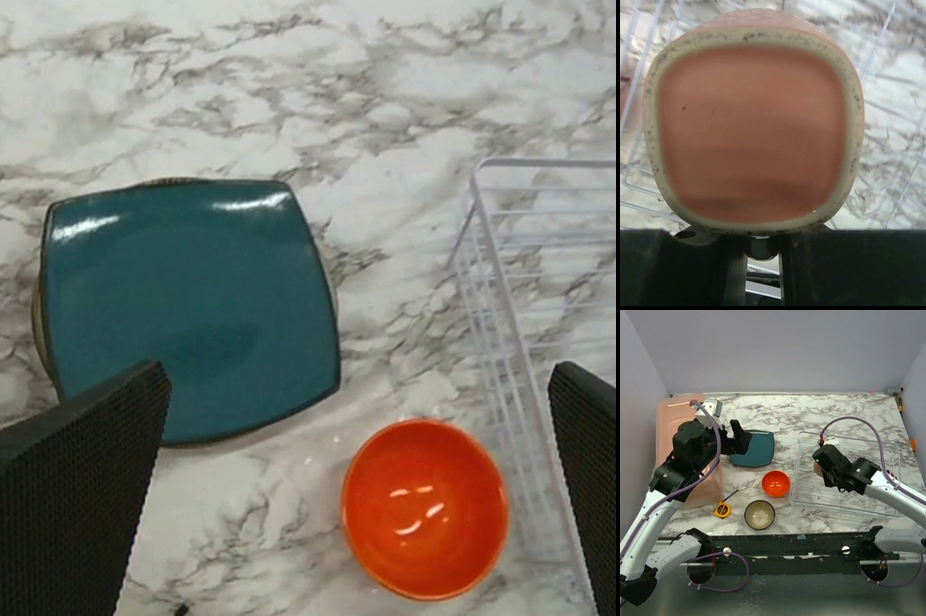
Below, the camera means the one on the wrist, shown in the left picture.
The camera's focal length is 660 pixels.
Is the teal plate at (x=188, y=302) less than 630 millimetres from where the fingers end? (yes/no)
yes

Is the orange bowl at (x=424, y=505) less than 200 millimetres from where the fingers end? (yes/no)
no

